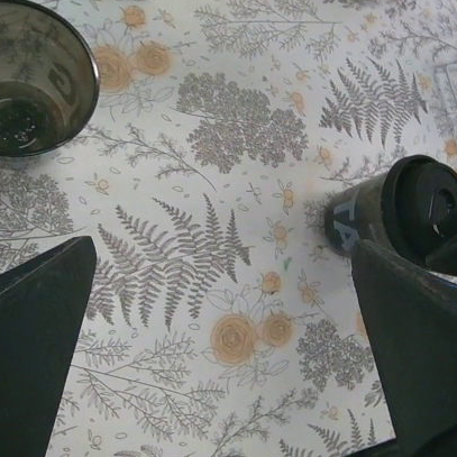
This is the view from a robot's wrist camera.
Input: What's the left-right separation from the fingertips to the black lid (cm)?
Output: Right: 14.2 centimetres.
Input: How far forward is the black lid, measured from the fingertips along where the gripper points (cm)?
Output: 12.5 centimetres.
